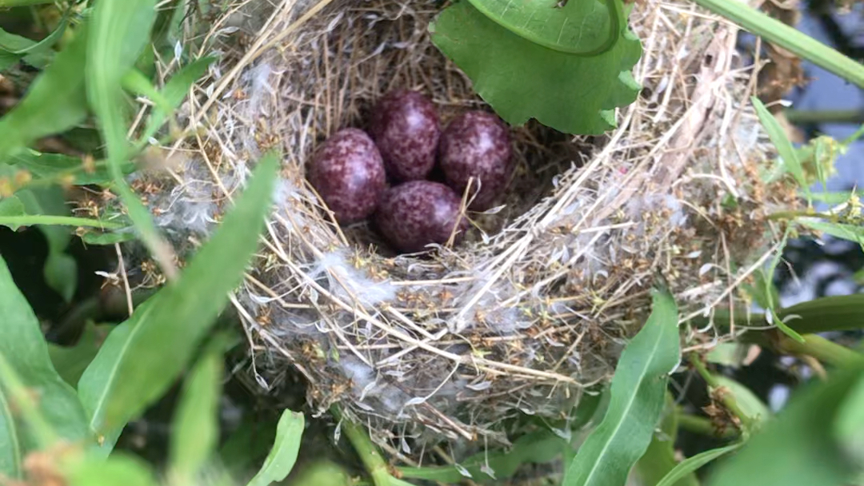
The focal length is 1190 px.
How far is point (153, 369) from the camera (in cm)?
11.2
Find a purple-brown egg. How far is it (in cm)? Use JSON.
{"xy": [477, 157], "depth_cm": 21.5}
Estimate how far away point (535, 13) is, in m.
0.17
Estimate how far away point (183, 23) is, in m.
0.18
